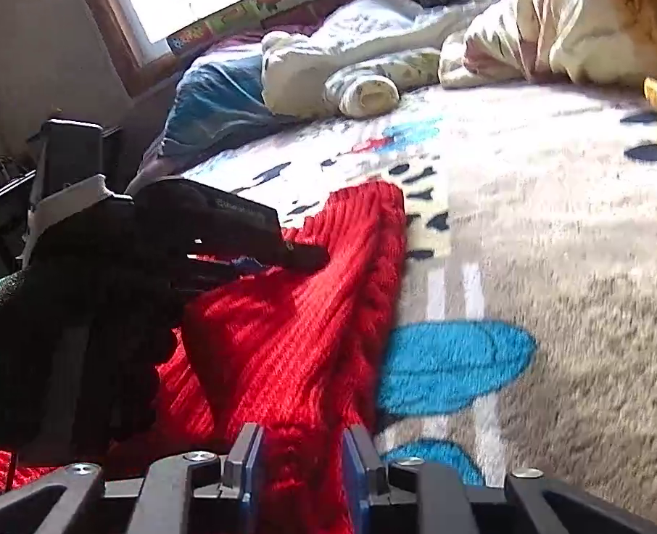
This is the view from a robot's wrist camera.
Operator: Distance of pixel <259, 259> from camera < 40 cm?
A) No
B) Yes
Robot: B)
Operator: Determine the distance from pixel <159, 62> to pixel <460, 281>.
A) 186.0 cm
B) 40.6 cm
C) 398.2 cm
D) 86.9 cm
Robot: A)
Operator: Along the viewing direction, how far away is pixel <460, 281>?
A) 33.0 cm
B) 22.2 cm
C) 14.9 cm
D) 49.0 cm
Robot: A)
